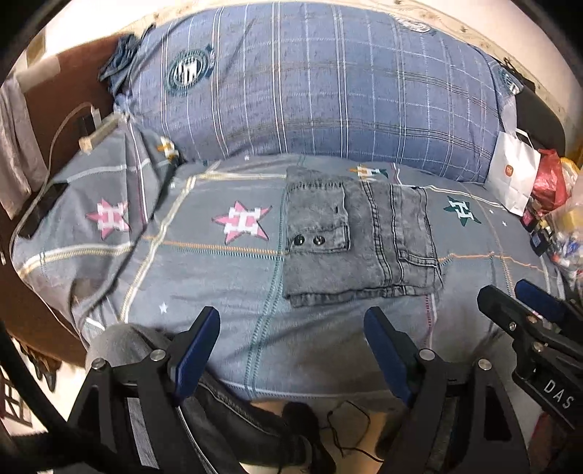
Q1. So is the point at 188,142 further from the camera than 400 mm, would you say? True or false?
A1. true

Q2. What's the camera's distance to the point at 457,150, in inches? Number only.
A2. 18.5

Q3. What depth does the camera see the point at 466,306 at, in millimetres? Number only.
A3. 272

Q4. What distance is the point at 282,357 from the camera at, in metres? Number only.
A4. 0.258

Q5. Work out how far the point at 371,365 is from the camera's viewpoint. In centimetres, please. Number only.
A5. 24.8

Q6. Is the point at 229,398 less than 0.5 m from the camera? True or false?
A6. true

